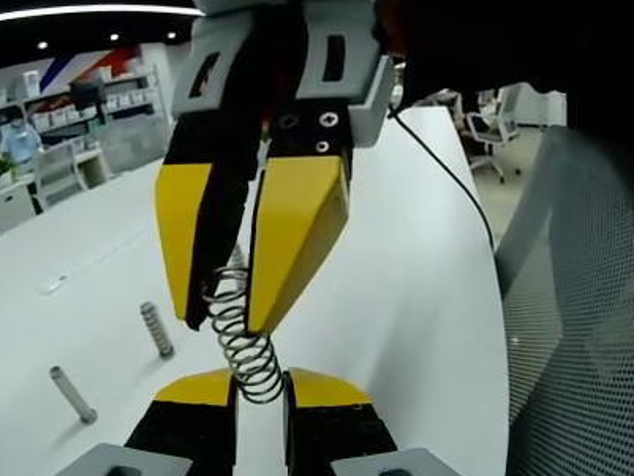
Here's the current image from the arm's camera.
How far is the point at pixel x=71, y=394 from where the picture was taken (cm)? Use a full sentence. The distance from the camera to the point at pixel x=71, y=394 comes out to 18.2 cm.
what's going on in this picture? two yellow-tipped grippers meet at a metal coil over a white table in an office-like room, with a few small metal parts standing on the table.
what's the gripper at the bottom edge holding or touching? the end of a metal coil spring
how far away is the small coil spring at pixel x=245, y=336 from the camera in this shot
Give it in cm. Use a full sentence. In this image, the depth of the small coil spring at pixel x=245, y=336 is roughly 8.7 cm.
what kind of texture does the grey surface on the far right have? a mesh of small holes
